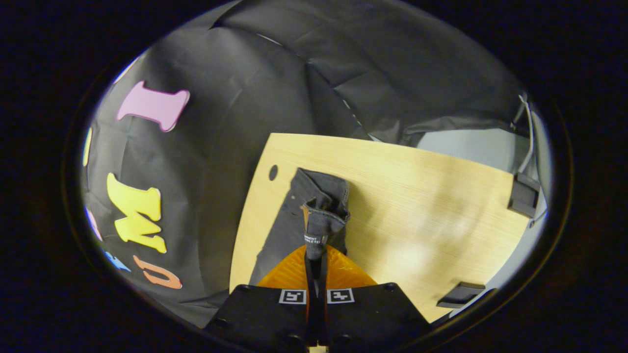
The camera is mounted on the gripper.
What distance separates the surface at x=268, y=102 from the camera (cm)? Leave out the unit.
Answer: 52.6
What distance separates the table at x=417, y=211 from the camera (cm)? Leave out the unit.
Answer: 18.7
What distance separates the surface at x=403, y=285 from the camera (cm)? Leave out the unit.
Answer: 15.8
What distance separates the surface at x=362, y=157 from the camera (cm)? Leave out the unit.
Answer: 27.5
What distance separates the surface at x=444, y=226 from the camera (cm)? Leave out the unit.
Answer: 15.2
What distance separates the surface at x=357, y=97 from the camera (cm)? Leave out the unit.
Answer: 69.8
